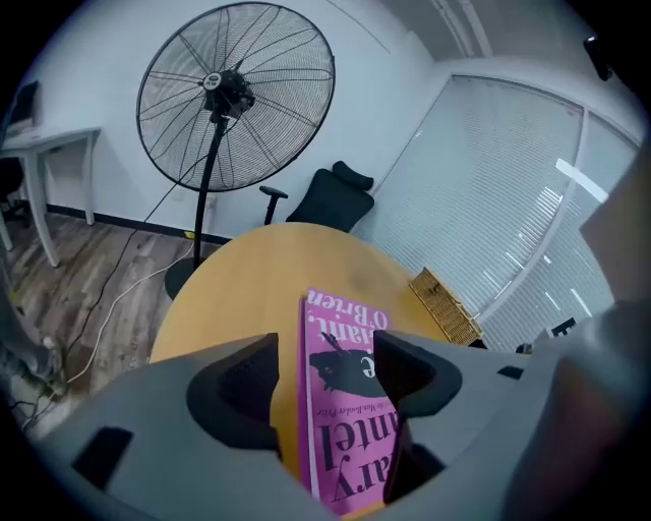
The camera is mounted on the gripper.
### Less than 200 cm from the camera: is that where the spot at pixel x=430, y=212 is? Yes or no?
Yes

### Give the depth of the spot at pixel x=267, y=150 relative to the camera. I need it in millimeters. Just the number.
488

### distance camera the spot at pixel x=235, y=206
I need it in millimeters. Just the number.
1027

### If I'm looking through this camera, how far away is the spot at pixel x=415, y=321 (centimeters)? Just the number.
35.8

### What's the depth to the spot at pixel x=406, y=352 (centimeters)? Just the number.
5.4

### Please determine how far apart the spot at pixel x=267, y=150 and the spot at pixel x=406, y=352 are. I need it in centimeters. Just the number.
68.1

